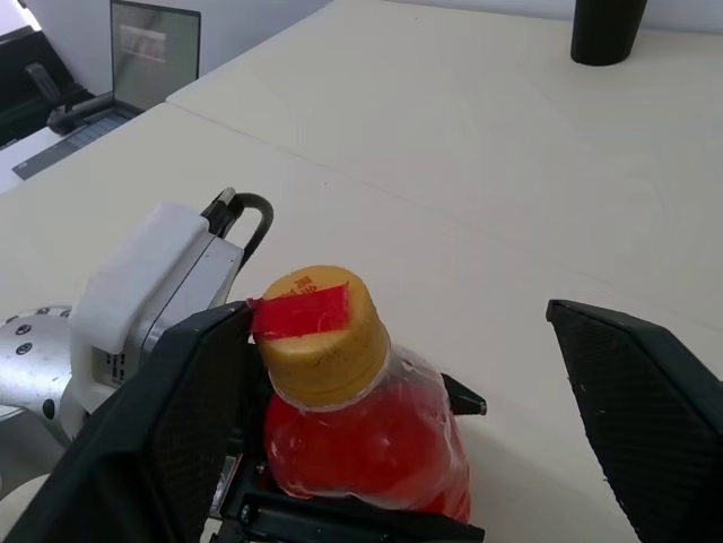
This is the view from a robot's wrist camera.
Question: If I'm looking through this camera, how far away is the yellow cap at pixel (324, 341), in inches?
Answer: 3.7in.

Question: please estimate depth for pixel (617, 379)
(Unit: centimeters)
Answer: 7.7cm.

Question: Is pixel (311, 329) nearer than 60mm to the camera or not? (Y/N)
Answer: N.

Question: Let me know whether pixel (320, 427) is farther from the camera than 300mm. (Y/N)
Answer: N.

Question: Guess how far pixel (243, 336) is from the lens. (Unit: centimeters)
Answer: 9.4cm.

